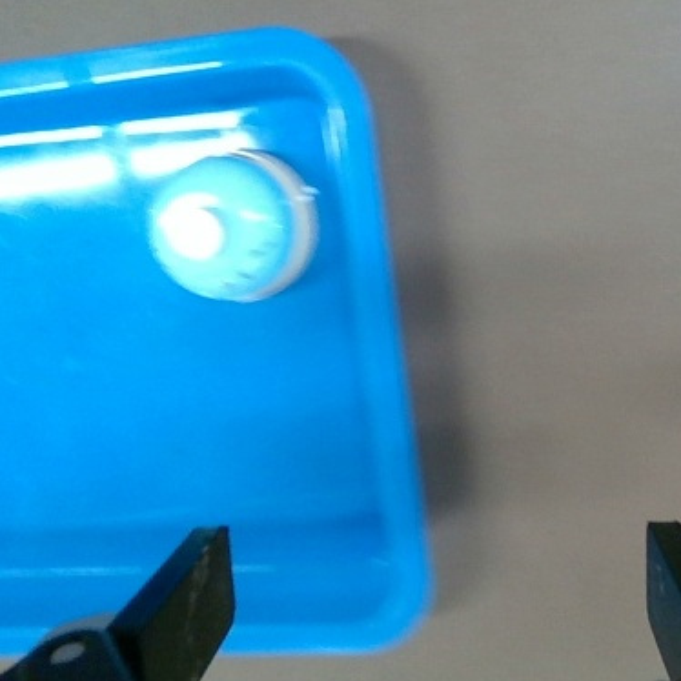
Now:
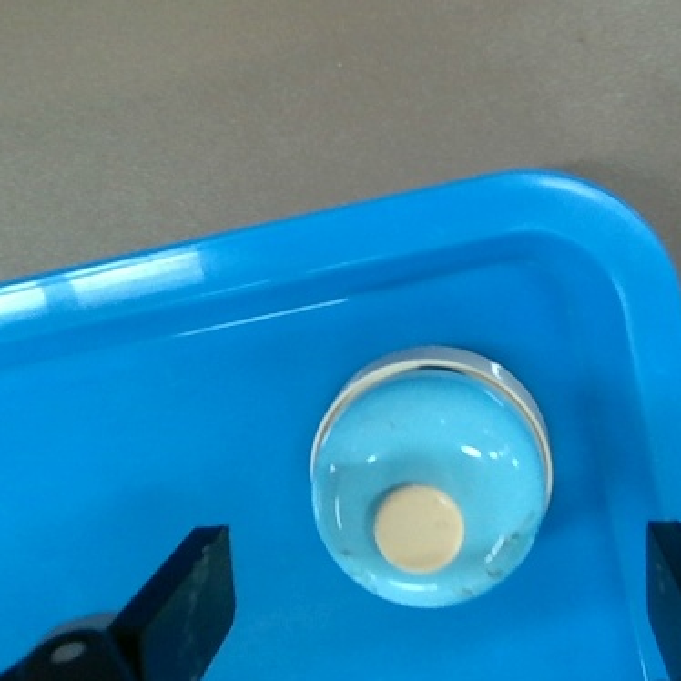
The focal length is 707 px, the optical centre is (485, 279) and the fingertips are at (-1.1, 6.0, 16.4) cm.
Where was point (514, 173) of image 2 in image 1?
[276, 29]
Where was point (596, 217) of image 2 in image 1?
[324, 61]
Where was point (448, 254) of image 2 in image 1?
[245, 78]
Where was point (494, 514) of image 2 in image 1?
[243, 237]
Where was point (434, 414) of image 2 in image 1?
[223, 174]
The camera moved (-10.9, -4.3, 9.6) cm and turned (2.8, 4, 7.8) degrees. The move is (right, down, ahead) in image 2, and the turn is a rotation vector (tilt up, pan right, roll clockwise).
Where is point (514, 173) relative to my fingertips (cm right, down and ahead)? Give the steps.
In image 1: (276, 29)
Lens distortion: small
With the camera's turn undone = (276, 29) rotated by (-2.8, -4, -7.8) degrees = (195, 96)
Parallax in x = 195 - 514 = -319 px
Pixels from centre = 195 - 485 = -290 px
Depth = (focal length * move right - pixels from centre * move ahead) / parallax = (707 * (-10.9) - (-290) * 9.6) / (-319) = (-7706.3 - (-2784)) / (-319) = -4922.3 / (-319) = 15.4 cm
Right of the camera = (x - centre x) * depth / focal length = (514 - 485) * 15.4 / 707 = 0.6 cm
Down from the camera = (y - centre y) * depth / focal length = (173 - 279) * 15.4 / 707 = -2.3 cm
From the fingertips = (right, down, depth) - fingertips = (0.6, -2.3, 15.4) - (-1.1, 6.0, 16.4) = (1.7, -8.3, -1.0) cm
If I closed now, would that point be between the fingertips? no
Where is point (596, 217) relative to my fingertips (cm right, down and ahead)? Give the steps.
In image 1: (324, 61)
Lens distortion: small
With the camera's turn undone = (324, 61) rotated by (-2.8, -4, -7.8) degrees = (248, 122)
Parallax in x = 248 - 596 = -348 px
Pixels from centre = 248 - 485 = -237 px
Depth = (focal length * move right - pixels from centre * move ahead) / parallax = (707 * (-10.9) - (-237) * 9.6) / (-348) = (-7706.3 - (-2275.2)) / (-348) = -5431.1 / (-348) = 15.6 cm
Right of the camera = (x - centre x) * depth / focal length = (596 - 485) * 15.6 / 707 = 2.4 cm
Down from the camera = (y - centre y) * depth / focal length = (217 - 279) * 15.6 / 707 = -1.4 cm
From the fingertips = (right, down, depth) - fingertips = (2.4, -1.4, 15.6) - (-1.1, 6.0, 16.4) = (3.5, -7.4, -0.8) cm
If I closed now, would that point be between the fingertips? no
